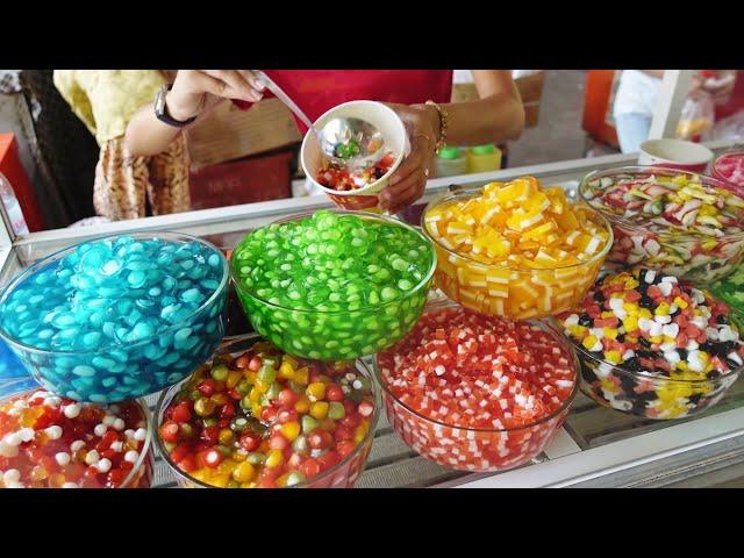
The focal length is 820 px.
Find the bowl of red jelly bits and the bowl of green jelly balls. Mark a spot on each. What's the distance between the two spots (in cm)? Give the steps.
Bowl of red jelly bits: at (267, 421), depth ~ 87.3 cm
Bowl of green jelly balls: at (333, 283), depth ~ 87.0 cm
Gap across the image ~ 16.4 cm
Depth gap = 87.3 - 87.0 = 0.3 cm
Straight-line distance = sqrt(gap across the image**2 + depth gap**2) = sqrt(16.4**2 + 0.3**2) = 16.4 cm
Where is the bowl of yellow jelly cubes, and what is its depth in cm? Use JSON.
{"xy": [515, 249], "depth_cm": 94.3}
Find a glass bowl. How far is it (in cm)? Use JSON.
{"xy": [320, 480], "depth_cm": 81.0}
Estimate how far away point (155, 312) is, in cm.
83.1
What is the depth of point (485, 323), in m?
0.997
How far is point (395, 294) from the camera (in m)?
0.859
